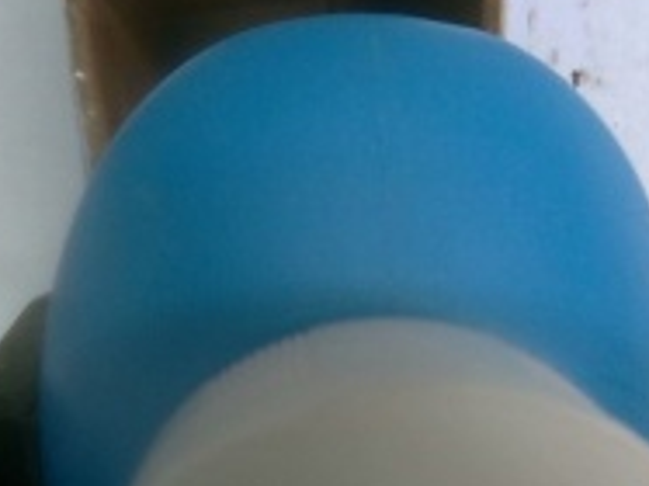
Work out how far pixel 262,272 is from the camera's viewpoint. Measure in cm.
7.8 centimetres.
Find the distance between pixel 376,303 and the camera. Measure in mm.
77 millimetres.
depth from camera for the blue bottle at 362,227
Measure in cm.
7.9 centimetres.
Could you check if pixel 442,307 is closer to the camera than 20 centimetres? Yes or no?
Yes.
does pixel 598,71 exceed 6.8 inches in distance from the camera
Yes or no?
Yes.
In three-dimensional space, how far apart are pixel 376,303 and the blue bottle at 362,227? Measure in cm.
0.8 centimetres.
